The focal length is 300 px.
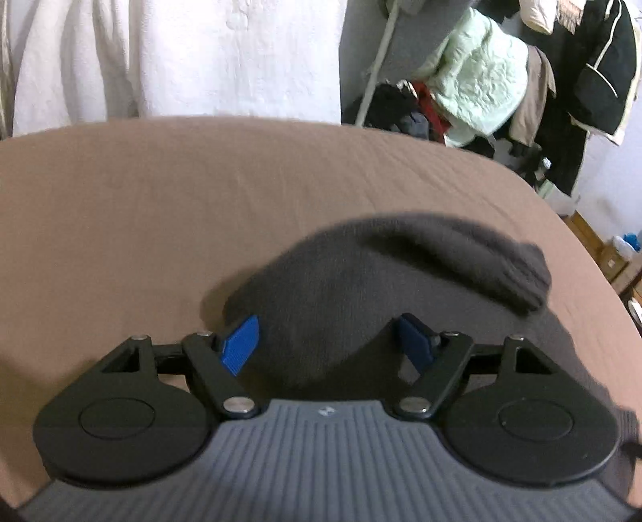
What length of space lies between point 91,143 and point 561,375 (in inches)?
21.74

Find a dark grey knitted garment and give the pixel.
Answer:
(361, 281)

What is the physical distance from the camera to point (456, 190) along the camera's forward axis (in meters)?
0.466

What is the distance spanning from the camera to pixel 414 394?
66 millimetres

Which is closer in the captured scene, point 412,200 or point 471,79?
point 412,200

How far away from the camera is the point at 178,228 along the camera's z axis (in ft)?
0.866

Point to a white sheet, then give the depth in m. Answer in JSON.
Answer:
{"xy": [180, 56], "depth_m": 0.429}

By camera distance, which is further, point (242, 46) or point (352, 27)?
point (352, 27)

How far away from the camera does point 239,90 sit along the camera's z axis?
537 millimetres

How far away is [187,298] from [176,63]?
0.483m

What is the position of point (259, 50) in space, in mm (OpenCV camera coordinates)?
(-134, -417, 504)

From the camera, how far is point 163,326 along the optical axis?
194 millimetres

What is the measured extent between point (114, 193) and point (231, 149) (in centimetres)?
17.5

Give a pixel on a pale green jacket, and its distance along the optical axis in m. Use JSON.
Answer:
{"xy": [478, 84], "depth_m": 0.852}

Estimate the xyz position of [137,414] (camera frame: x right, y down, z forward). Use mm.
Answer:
(-44, 38, 52)

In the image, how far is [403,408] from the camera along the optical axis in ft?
0.201

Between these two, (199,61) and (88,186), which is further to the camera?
(199,61)

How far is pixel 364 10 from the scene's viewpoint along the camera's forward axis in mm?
690

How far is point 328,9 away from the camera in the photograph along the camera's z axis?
0.503 metres

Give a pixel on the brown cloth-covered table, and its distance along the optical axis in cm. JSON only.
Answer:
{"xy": [200, 193], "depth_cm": 30.7}

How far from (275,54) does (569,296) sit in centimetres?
71.3
